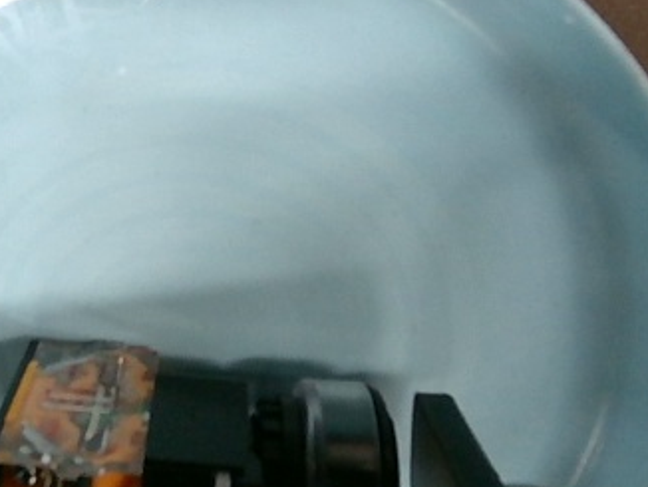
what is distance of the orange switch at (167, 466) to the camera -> 0.119m
